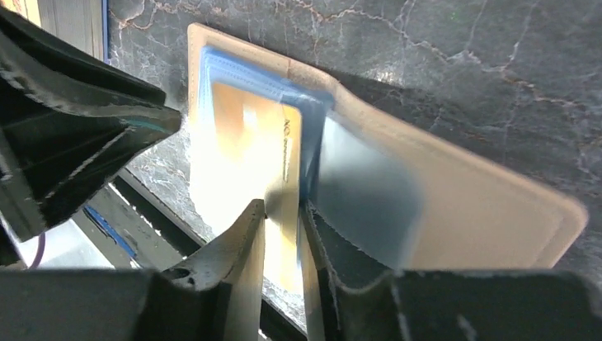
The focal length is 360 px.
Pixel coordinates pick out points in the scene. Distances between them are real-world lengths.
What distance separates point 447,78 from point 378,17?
0.092ft

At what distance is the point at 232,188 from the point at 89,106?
0.250 ft

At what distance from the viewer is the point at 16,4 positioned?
18.2 cm

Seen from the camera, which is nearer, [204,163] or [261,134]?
[261,134]

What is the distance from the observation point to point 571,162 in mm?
95

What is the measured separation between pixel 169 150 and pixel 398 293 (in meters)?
0.205

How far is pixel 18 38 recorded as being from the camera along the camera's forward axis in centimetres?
11.1

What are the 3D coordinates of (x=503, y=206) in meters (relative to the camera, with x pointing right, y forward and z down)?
(0.060, 0.108, 0.011)

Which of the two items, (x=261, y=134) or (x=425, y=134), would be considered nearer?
(x=425, y=134)

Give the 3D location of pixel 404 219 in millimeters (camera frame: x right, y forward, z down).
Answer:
(37, 129, 17)

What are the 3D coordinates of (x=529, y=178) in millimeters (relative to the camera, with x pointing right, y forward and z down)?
(64, 102, 2)

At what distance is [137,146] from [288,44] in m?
0.091

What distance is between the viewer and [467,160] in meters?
0.110

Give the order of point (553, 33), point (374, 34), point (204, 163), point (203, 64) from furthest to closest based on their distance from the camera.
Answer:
point (204, 163) → point (203, 64) → point (374, 34) → point (553, 33)

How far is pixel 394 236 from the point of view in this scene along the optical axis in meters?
0.134

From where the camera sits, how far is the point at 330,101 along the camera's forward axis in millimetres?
129

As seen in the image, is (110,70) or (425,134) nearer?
(425,134)

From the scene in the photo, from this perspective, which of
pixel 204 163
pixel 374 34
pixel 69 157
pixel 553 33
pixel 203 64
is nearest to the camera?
pixel 553 33

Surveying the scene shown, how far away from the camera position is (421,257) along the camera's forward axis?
0.130 meters

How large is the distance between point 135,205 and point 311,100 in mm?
210

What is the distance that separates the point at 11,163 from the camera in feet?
0.325

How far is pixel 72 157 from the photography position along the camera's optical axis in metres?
0.139

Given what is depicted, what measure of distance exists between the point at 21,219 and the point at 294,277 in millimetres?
116
